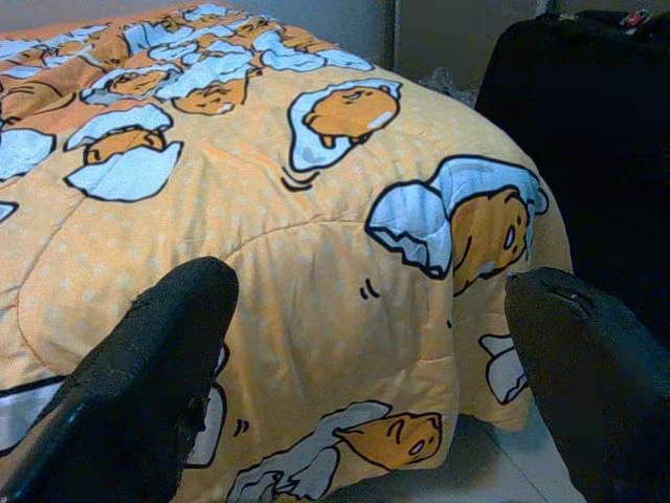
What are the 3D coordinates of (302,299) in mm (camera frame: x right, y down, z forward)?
(-37, 46, 424)

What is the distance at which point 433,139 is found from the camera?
50.2 centimetres

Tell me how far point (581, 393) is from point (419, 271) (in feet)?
1.294

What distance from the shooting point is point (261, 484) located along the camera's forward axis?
51.6 centimetres

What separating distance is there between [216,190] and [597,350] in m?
0.423

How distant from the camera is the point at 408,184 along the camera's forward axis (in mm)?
462

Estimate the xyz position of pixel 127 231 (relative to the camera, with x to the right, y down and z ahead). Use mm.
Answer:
(-203, -21, 409)

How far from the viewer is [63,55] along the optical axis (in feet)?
3.090

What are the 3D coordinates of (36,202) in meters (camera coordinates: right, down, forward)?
(-0.321, -0.053, 0.450)

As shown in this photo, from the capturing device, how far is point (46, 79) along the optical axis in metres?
0.718

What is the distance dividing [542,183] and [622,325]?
1.866 feet

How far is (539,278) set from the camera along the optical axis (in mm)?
88

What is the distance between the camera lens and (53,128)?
59.4cm

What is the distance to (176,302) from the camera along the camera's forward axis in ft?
0.247

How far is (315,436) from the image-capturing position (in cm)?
52.3

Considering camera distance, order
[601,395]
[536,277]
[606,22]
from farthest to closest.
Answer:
[606,22] > [536,277] > [601,395]

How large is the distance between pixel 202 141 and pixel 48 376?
0.988ft

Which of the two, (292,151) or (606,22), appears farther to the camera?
(606,22)

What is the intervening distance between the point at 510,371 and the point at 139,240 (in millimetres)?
529

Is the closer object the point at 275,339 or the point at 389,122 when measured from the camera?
the point at 275,339

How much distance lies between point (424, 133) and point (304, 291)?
24.1 cm

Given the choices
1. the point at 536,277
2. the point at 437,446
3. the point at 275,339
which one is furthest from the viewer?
the point at 437,446

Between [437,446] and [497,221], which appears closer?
[497,221]
